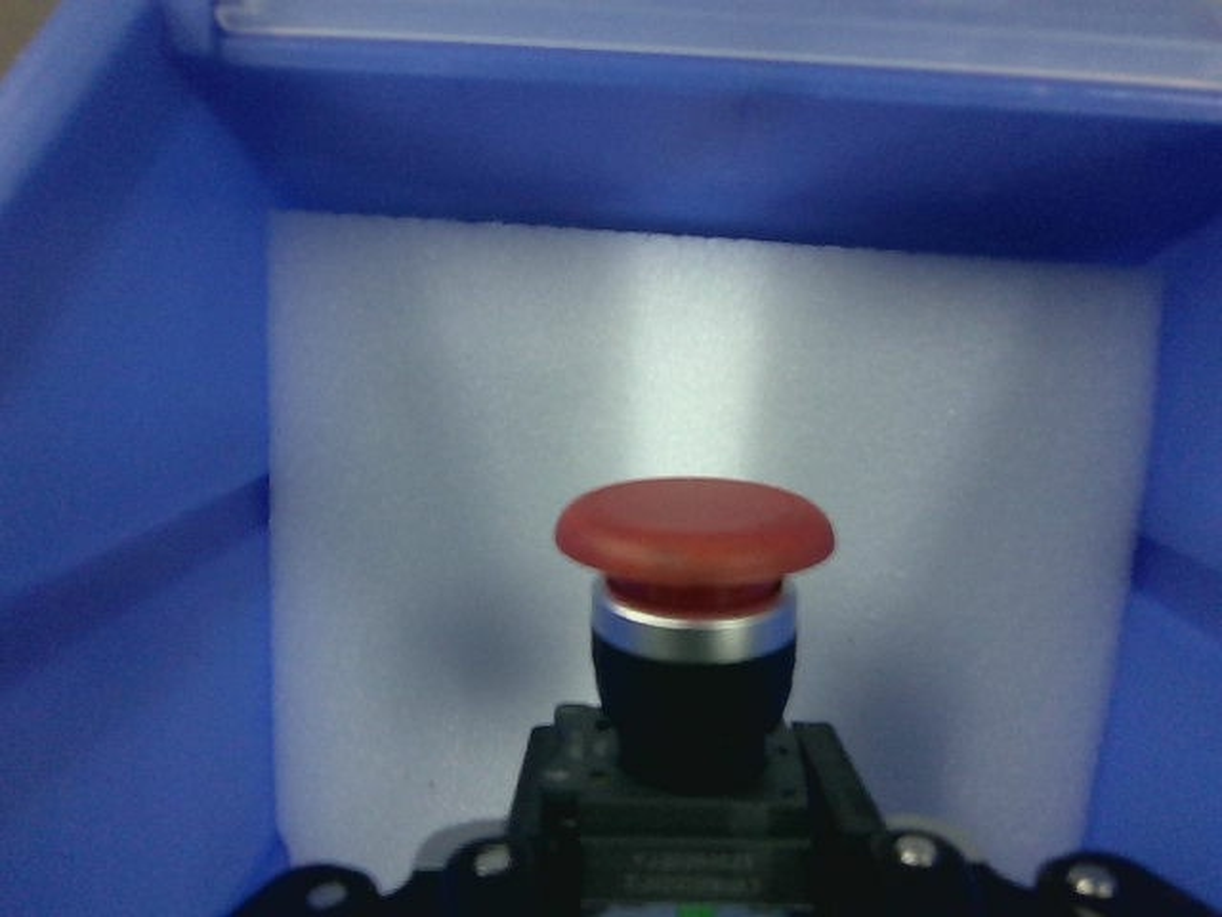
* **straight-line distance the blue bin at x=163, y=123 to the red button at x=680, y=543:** 4 inches
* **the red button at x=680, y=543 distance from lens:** 5 inches
